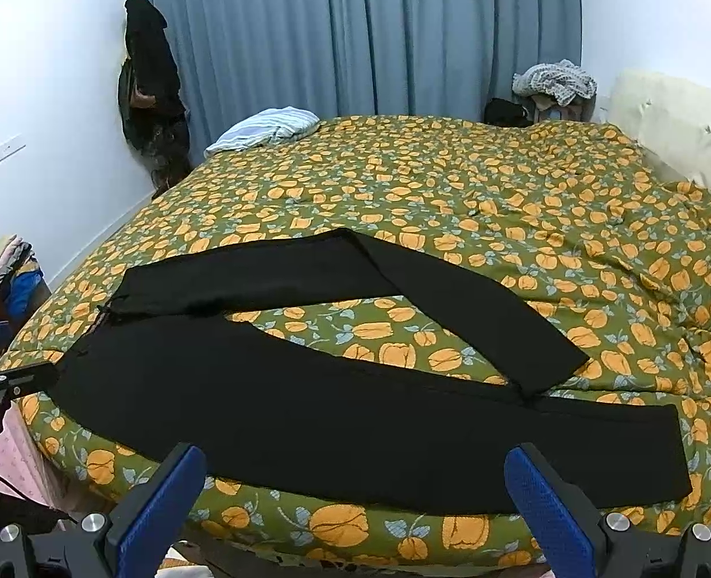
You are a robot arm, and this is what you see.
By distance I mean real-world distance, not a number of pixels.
distance the spot at 626,447 to the spot at 444,149 = 112.4 centimetres
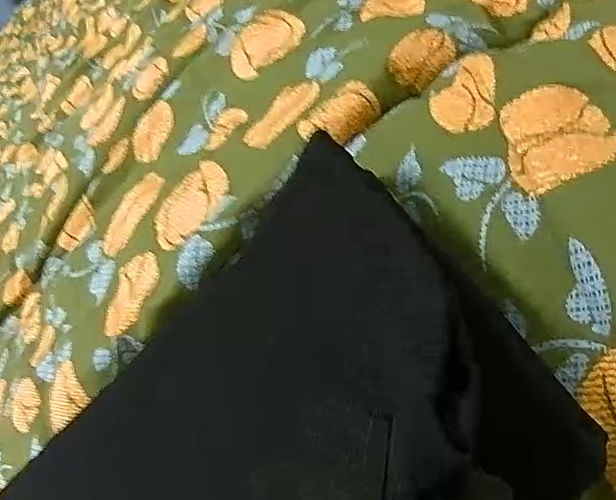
distance the spot at 197,47 to the spot at 597,214 = 28.1 centimetres
